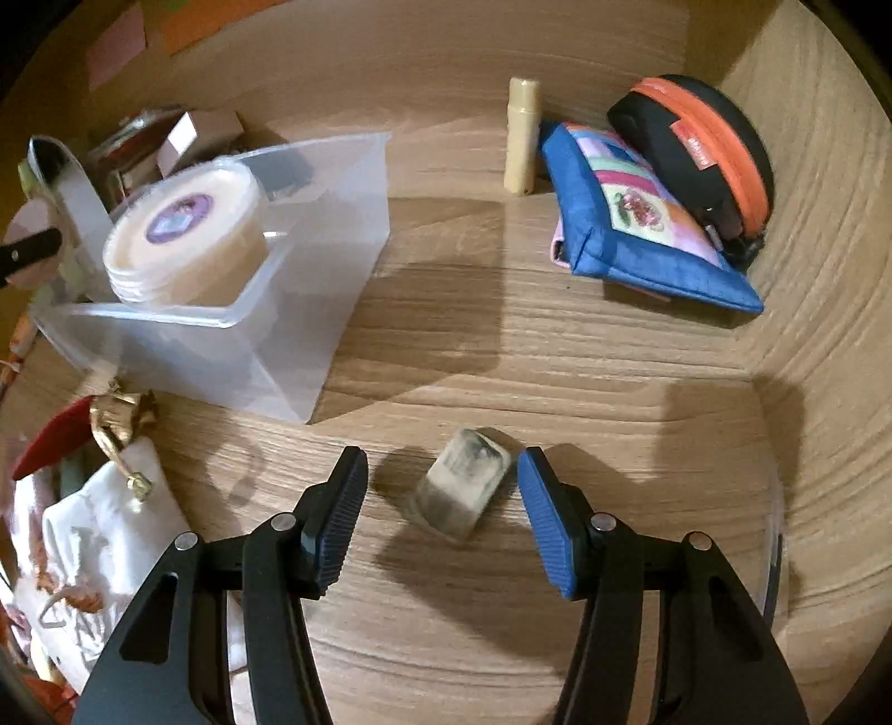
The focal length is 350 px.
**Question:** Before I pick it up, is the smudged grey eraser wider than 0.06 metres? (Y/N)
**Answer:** N

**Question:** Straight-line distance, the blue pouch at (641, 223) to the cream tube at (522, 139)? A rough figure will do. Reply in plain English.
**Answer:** Measured point to point, the blue pouch and the cream tube are 0.14 metres apart.

